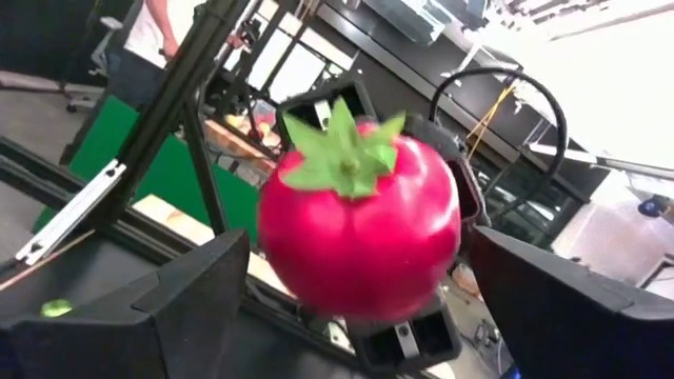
Point (356, 173) appears at a camera distance of 10 cm.
The depth of point (653, 135) is 318 cm.
In camera coordinates, point (486, 340) has a depth of 368 cm.
Looking through the camera, point (554, 296) is about 7 cm away.
Between point (104, 150) and point (190, 357), the one closer to the camera is point (190, 357).
The camera is separated from point (363, 267) by 9 cm.
Between point (653, 135) and point (554, 296), the distance is 430 cm.
